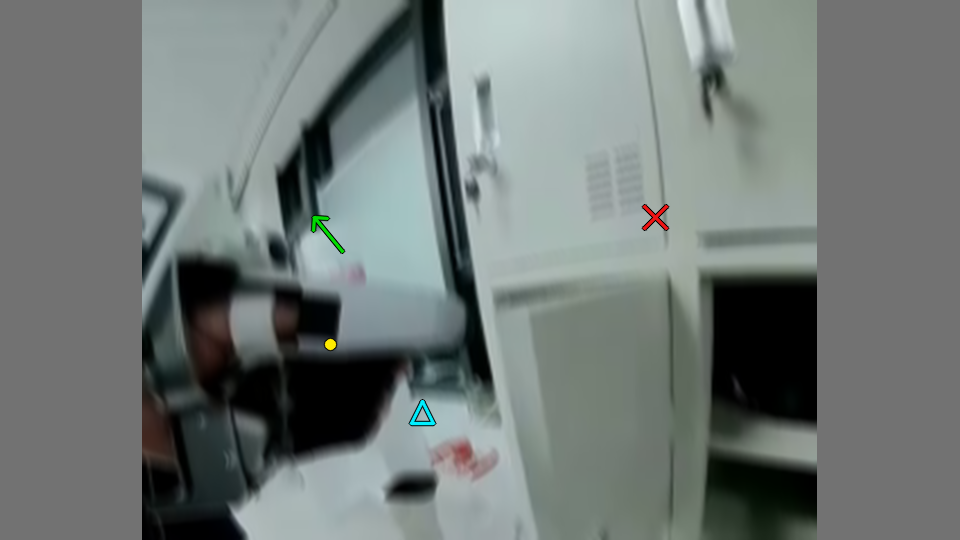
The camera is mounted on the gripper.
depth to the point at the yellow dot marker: 14 cm
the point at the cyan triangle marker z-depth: 174 cm
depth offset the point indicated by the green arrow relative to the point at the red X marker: 270 cm
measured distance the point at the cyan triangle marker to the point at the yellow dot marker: 176 cm
